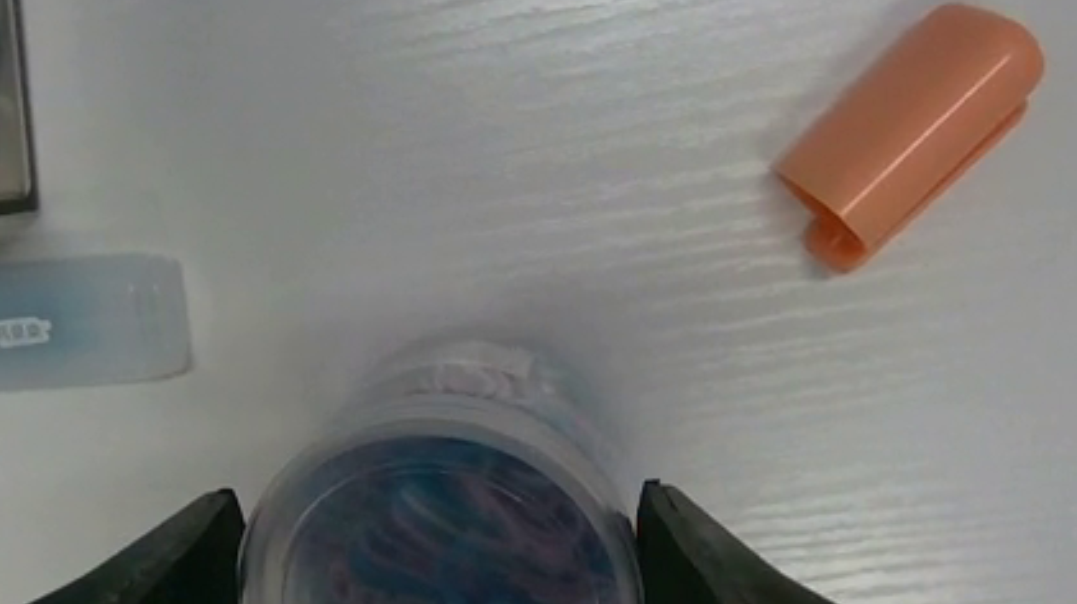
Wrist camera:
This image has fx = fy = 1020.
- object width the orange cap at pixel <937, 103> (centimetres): 2.3
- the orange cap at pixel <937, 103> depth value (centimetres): 15.9
